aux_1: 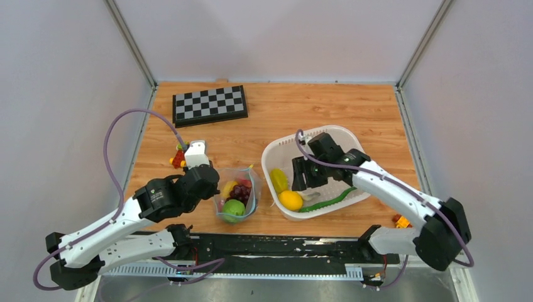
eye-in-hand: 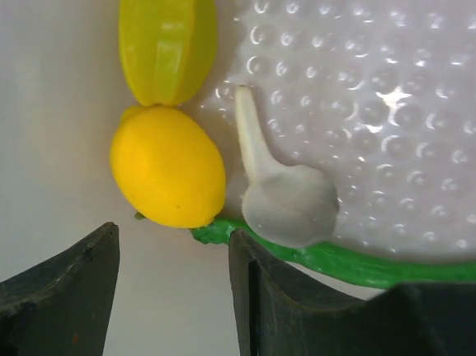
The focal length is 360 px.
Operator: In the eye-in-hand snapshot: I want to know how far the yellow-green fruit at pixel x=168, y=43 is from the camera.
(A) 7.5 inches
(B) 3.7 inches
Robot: A
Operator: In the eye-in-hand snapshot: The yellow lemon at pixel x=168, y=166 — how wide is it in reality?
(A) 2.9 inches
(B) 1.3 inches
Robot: A
